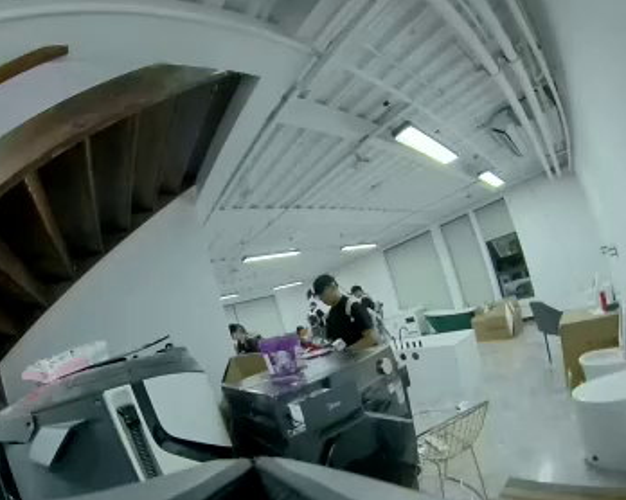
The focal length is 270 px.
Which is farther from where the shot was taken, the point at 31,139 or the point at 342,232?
the point at 342,232

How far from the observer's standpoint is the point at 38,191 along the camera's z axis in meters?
0.774

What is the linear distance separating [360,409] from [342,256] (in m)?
4.993

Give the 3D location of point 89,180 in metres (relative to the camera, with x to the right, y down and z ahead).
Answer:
(-0.983, -0.380, 1.005)

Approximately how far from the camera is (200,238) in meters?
2.272

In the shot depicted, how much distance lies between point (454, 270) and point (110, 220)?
568.1 centimetres

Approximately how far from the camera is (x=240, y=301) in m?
5.342

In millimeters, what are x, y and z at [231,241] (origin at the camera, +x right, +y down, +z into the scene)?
(-1222, -152, 4040)

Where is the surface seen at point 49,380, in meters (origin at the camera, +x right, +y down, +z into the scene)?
(-0.725, 0.323, 0.468)

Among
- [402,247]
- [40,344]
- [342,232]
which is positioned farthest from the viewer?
[402,247]

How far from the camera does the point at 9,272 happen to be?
78.5 cm

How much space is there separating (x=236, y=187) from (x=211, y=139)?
89.8 centimetres

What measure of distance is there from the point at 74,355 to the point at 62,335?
1.205 metres

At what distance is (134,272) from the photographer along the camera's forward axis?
69.27 inches

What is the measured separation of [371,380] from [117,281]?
181.4 cm

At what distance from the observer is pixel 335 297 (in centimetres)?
220.1

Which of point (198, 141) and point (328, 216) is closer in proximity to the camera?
point (198, 141)

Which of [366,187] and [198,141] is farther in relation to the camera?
[366,187]

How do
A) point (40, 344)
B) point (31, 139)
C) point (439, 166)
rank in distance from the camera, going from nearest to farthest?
point (31, 139) → point (40, 344) → point (439, 166)

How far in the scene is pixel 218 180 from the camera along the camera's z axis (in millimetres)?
2240

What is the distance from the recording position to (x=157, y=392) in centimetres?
58.0

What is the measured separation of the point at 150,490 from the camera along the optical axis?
1.94 inches

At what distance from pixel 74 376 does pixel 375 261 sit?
5.774 m
